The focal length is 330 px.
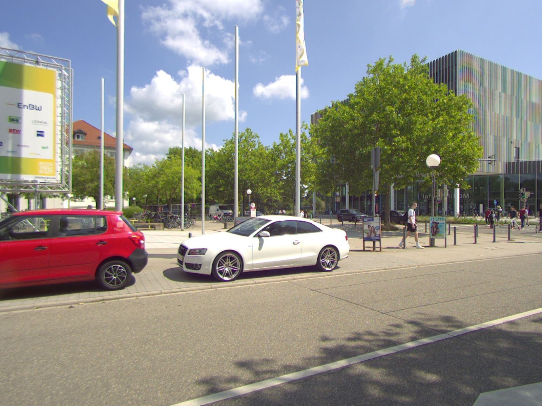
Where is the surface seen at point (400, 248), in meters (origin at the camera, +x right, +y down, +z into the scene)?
(4.91, 1.67, 12.54)

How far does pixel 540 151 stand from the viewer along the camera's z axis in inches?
2771

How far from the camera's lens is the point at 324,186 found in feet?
80.0

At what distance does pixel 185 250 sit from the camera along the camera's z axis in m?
7.39

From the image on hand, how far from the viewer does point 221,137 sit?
4846 cm

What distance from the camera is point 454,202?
5730 centimetres

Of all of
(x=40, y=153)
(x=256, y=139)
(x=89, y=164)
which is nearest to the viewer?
(x=40, y=153)

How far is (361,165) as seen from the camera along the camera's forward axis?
2469 cm

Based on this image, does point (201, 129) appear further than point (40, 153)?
Yes

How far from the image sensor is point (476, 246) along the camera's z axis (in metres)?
13.7

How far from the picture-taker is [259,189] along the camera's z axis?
4380 centimetres

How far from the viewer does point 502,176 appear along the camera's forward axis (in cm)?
6343

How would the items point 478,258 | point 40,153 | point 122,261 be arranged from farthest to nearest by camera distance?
1. point 478,258
2. point 40,153
3. point 122,261

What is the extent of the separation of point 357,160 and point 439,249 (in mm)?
13101

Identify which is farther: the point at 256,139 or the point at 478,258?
the point at 256,139

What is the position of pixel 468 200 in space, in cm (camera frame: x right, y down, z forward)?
(3970, -53, 6618)

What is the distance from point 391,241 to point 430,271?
759 centimetres

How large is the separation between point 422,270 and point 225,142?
38.8 m

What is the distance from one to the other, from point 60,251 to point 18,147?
4.73 m

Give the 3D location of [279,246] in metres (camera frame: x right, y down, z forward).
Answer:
(0.21, 1.00, 7.91)

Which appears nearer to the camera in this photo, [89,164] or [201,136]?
[201,136]

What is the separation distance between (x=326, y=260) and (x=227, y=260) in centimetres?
271

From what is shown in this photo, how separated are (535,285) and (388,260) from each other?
3963 millimetres
